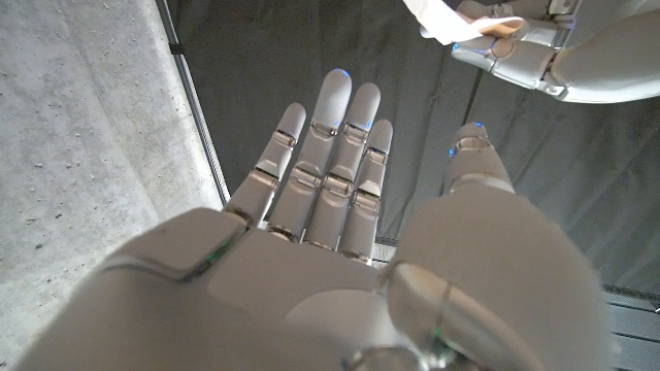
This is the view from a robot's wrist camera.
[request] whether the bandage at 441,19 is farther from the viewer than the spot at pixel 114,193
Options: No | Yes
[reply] No
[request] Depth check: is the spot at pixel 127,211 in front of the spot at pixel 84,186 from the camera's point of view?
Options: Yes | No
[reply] No
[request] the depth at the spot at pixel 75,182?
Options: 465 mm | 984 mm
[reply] 465 mm
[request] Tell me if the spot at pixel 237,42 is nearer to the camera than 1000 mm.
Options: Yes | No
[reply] Yes
